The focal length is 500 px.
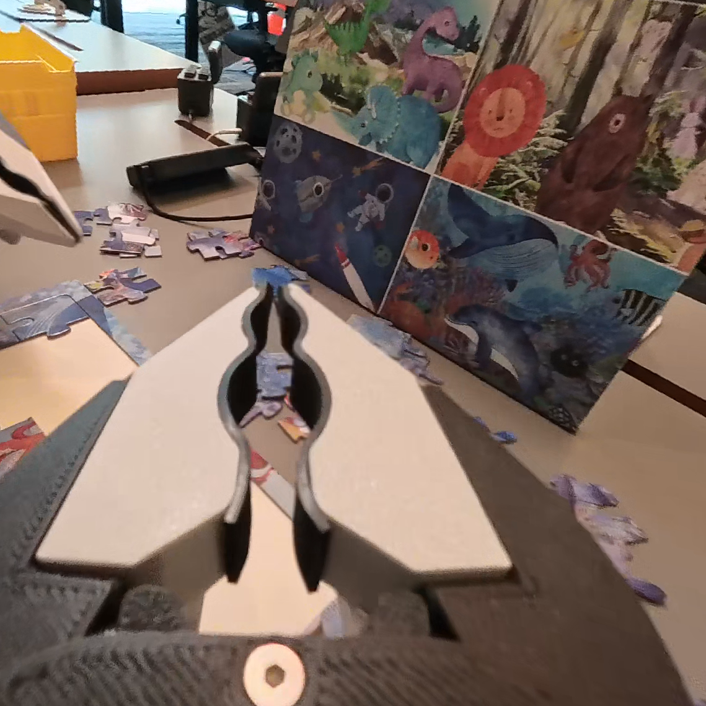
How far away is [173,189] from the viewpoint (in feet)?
1.63

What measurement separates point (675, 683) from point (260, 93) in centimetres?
66.7

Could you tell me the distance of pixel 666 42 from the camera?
258 millimetres

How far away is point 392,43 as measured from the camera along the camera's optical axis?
32.8 centimetres

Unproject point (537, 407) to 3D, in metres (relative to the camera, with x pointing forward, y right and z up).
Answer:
(0.343, 0.111, -0.032)

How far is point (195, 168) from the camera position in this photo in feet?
1.59

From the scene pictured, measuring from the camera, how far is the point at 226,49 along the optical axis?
2985 millimetres

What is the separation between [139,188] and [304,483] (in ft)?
1.65

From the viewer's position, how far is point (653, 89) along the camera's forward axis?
0.27m

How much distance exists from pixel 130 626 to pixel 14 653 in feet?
0.04

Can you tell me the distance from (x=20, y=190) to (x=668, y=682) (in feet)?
0.99

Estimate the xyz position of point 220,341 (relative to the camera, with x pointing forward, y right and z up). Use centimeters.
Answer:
(10.3, -2.9, 0.3)

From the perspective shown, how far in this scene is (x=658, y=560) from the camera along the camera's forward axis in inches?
10.98

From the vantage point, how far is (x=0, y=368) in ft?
0.88

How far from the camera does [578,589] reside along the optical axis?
0.07 m

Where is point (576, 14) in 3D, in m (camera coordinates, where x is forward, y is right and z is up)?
(0.273, 0.111, 0.178)
